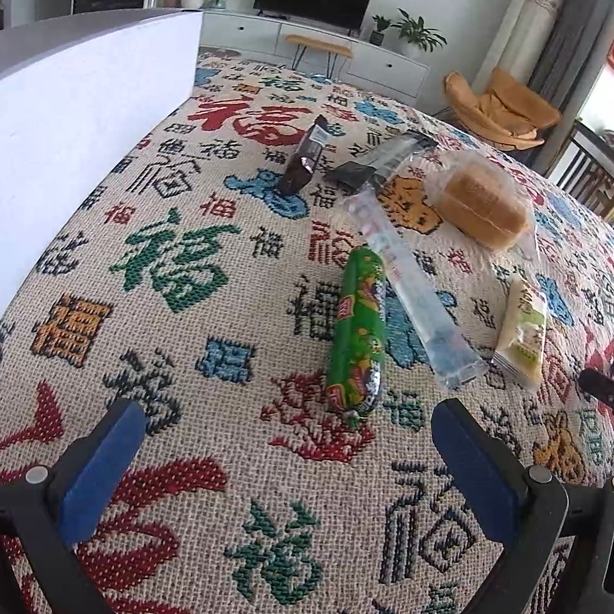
The estimated width of the green tube-shaped snack pack is 2.3 centimeters.
Depth comparison of the pale yellow wrapped cake bar and the green tube-shaped snack pack: the farther is the pale yellow wrapped cake bar.
The camera's distance to the bagged golden bread loaf comes out to 22.4 centimeters.
